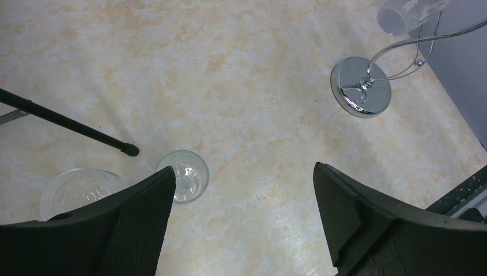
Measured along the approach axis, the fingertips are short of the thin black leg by 11.1 centimeters.
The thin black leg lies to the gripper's left.
